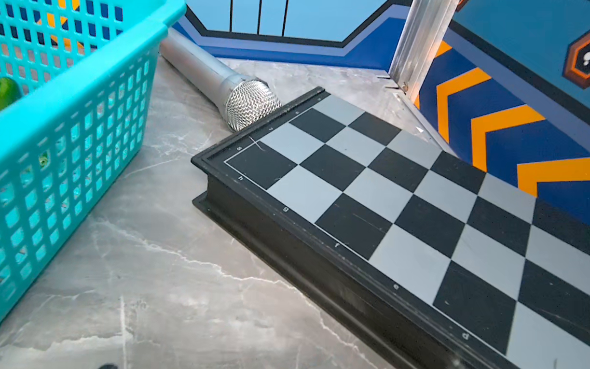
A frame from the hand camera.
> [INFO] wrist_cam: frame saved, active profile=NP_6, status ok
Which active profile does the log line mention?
NP_6
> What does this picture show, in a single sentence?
It shows a checkered game board, a silver microphone and a turquoise basket on a grey marble-look surface in front of blue and orange panels.
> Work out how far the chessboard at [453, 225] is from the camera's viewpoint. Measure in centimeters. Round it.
21
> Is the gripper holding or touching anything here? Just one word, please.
Nothing
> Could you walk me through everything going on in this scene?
A black and grey checkered board with a thick black base sits on a grey marble-patterned surface, with a silver microphone lying behind it. A turquoise plastic basket with something green inside stands on the left. The background has blue panels with orange chevron stripes and a metallic post at the corner.
